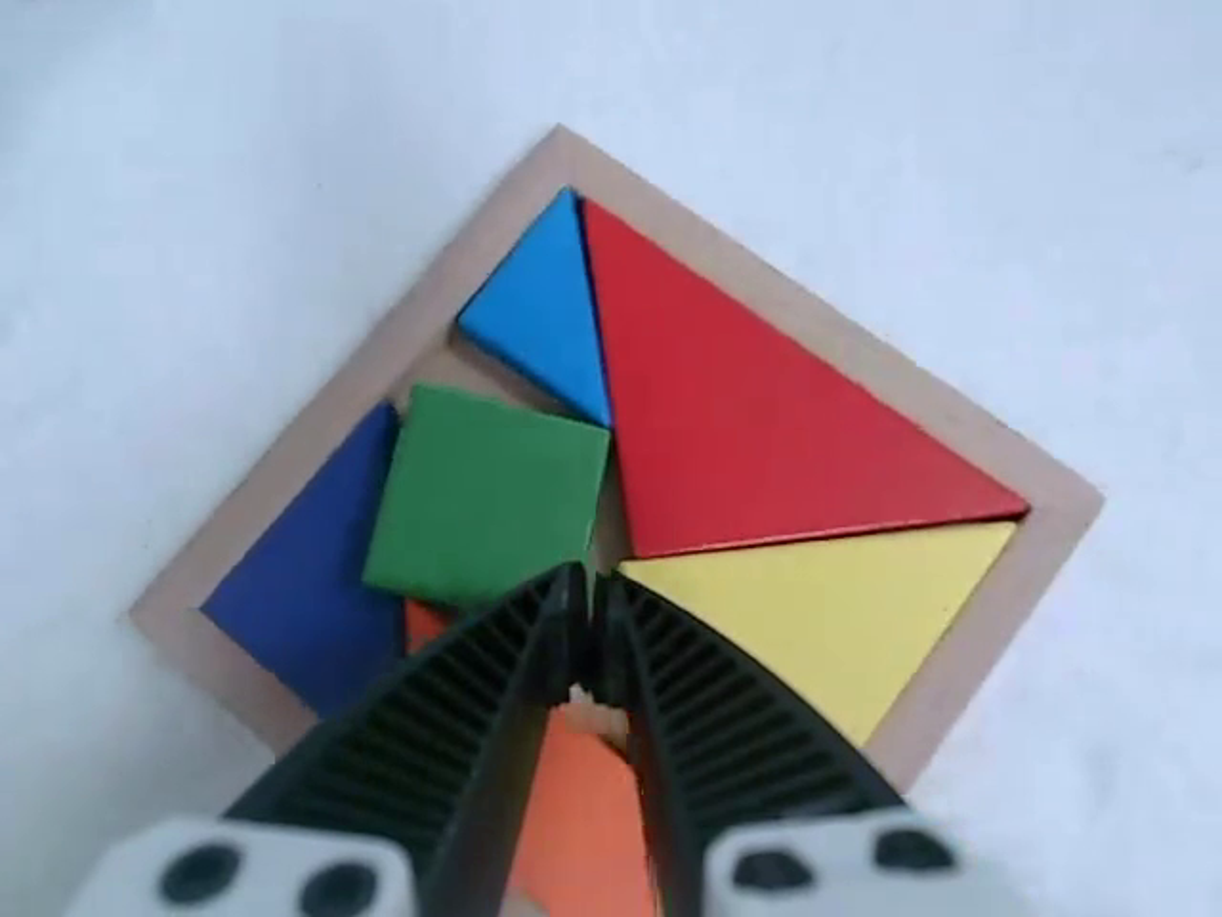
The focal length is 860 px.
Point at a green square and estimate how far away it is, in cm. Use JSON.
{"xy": [489, 491], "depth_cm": 14.8}
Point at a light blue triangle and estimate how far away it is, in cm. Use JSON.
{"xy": [543, 318], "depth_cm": 16.0}
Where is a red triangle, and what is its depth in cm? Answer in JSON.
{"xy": [764, 411], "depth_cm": 15.6}
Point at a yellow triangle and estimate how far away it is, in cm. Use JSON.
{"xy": [823, 602], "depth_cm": 14.8}
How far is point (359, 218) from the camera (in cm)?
17.2
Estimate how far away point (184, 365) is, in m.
0.17
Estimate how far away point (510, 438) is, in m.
0.15
